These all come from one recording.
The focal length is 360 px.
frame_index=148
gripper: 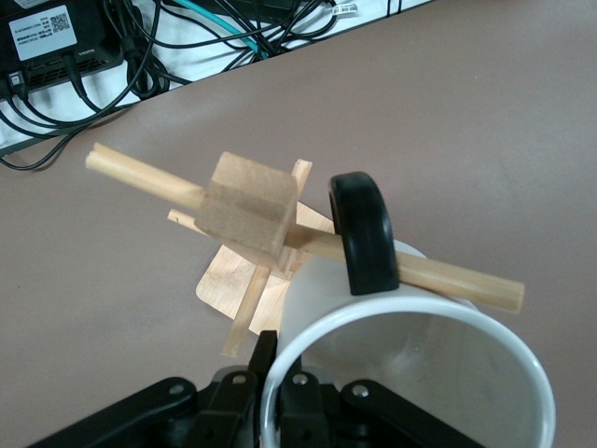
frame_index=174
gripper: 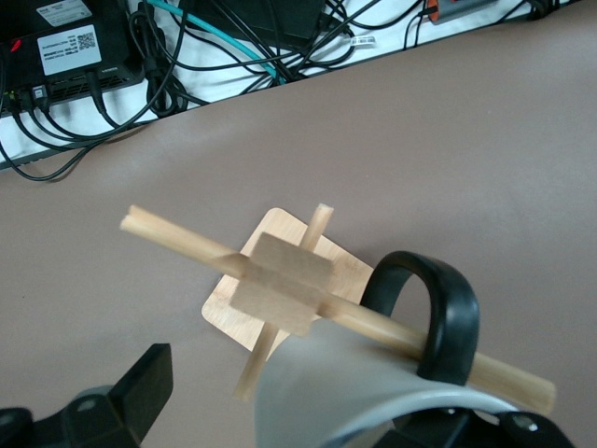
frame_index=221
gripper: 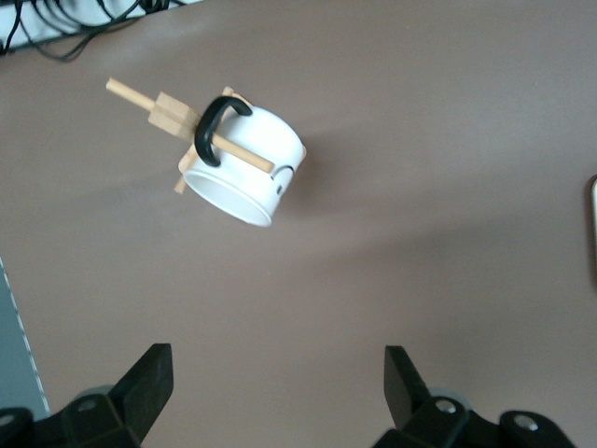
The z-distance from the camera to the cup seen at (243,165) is 31.8 cm.
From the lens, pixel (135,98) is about 29.1 cm away.
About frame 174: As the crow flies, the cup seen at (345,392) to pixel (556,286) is 44.3 cm.
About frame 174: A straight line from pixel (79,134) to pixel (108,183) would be 6.7 cm long.
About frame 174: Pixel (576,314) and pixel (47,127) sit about 71.5 cm from each other.
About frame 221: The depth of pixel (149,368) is 13.0 cm.
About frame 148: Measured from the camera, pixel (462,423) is 15.8 cm away.
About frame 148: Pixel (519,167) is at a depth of 45.6 cm.
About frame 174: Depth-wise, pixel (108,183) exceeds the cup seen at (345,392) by 34.5 cm.
